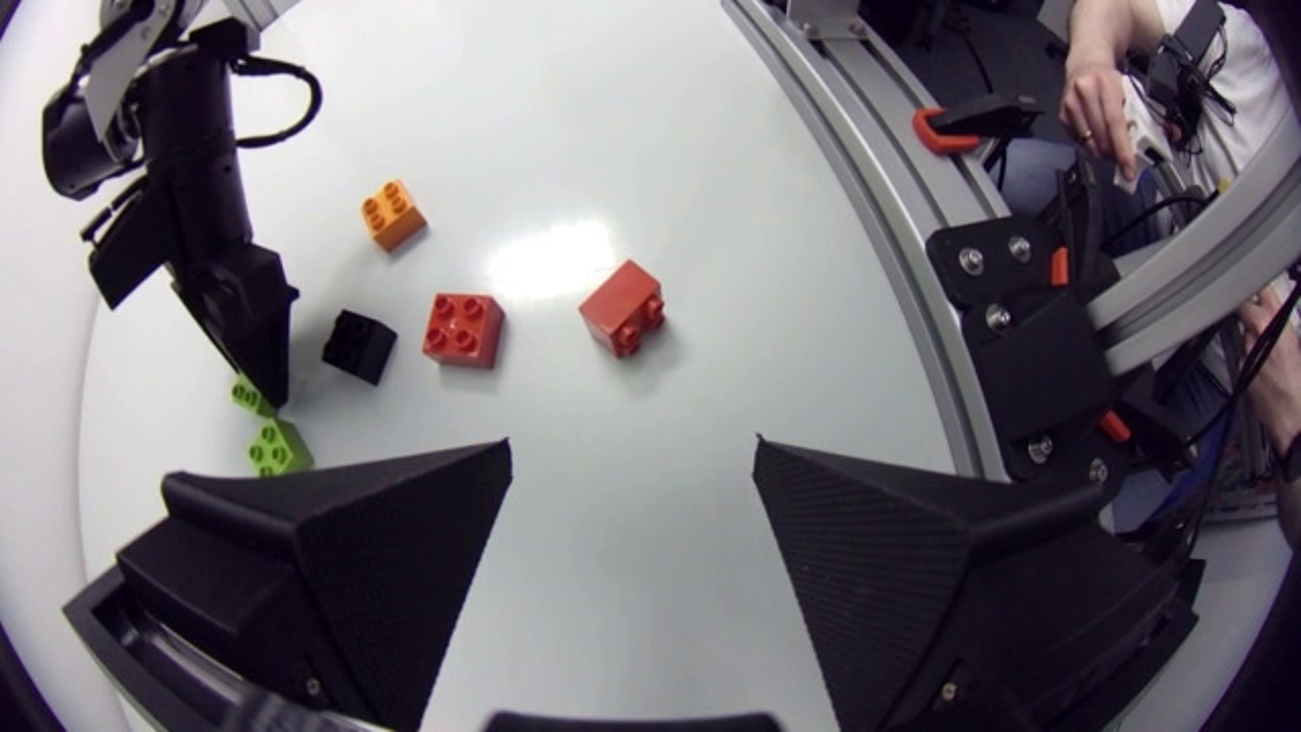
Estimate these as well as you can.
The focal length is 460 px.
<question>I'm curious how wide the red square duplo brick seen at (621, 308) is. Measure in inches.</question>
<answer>Approximately 1.4 inches.</answer>
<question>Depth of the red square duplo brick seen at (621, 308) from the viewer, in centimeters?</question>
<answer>Estimated at 19.1 centimeters.</answer>
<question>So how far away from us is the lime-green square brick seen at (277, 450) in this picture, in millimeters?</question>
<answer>I'd say 194 millimeters.</answer>
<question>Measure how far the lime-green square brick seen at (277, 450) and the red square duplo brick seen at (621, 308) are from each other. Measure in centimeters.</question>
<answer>Straight line: 20.4 centimeters.</answer>
